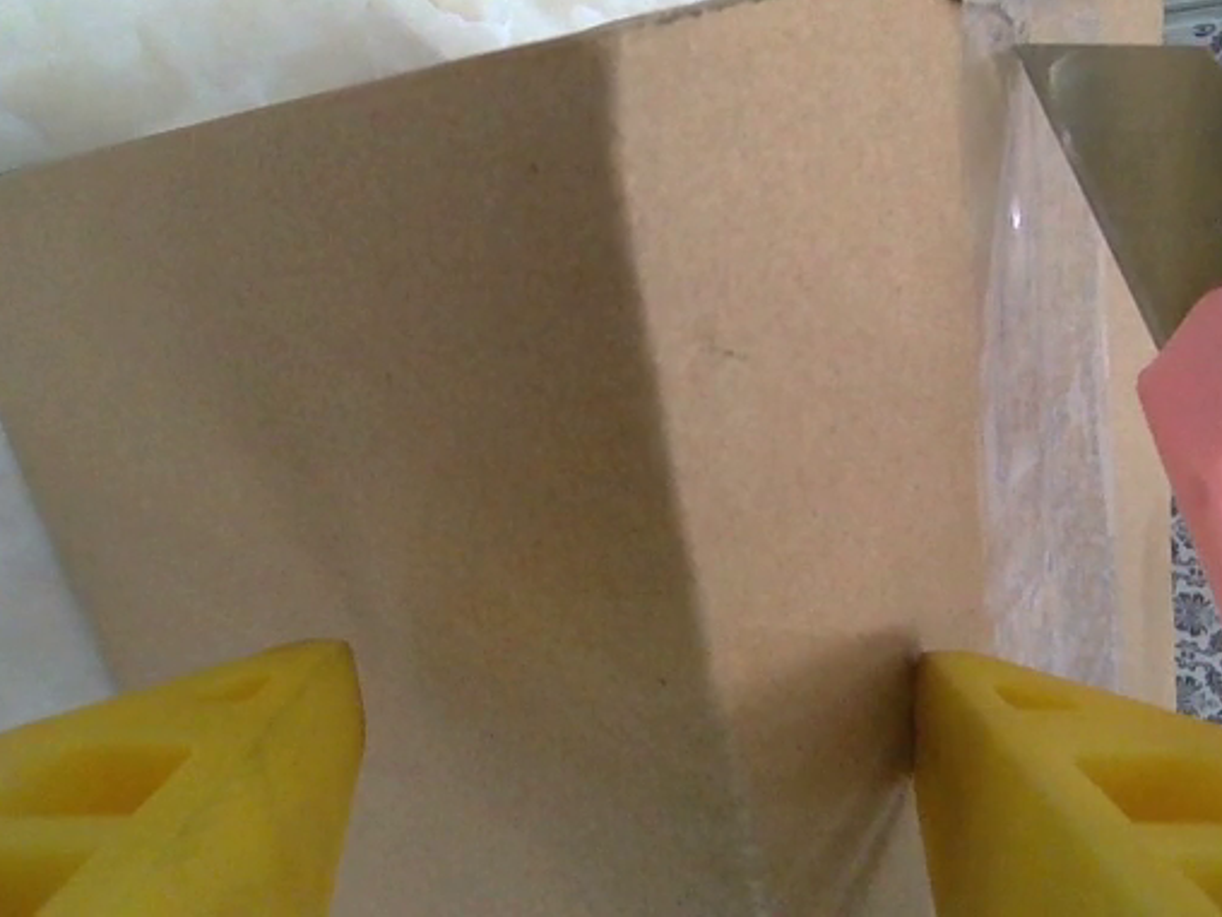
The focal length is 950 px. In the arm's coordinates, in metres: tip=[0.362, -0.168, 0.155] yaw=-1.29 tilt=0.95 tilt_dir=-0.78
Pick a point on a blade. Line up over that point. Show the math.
Blade: pixel (1143, 172)
Where the gripper would land: (629, 693)
Offset right in the image ≈ 0.041 m
Offset up in the image ≈ 0.052 m
Image right, in the arm's axes = (cos(yaw), sin(yaw)) = (cos(-1.29), sin(-1.29)) = (0.277, -0.961)
Image up, in the arm's axes = (-sin(yaw), cos(yaw)) = (0.961, 0.277)
Move = offset right * image right + offset up * image up = 0.041 * (0.277, -0.961) + 0.052 * (0.961, 0.277) = (0.061, -0.025) m
Target = tip + move = (0.362, -0.168) + (0.061, -0.025) = (0.423, -0.193) m
Length of the move = sqrt(0.061^2 + (-0.025)^2) = 0.066 m
Lined up to begin with (within 0.02 m)? 0.066 >= 0.02, so no
